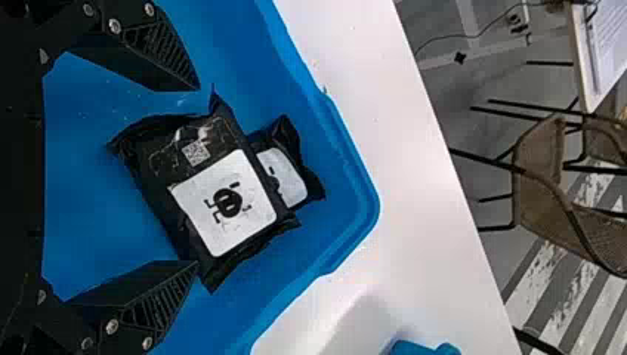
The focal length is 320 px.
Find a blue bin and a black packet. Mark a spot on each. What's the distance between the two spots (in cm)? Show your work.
Blue bin: at (105, 234), depth ≈ 23.3 cm
Black packet: at (210, 191), depth ≈ 23.1 cm
Gap in the image plane ≈ 8.5 cm
Depth gap = 23.3 − 23.1 = 0.2 cm
Distance = √(gap in the image plane² + depth gap²) = √(8.5² + 0.2²) = 8.5 cm
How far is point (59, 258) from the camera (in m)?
0.22
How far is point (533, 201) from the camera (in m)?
1.37
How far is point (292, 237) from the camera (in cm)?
29.9
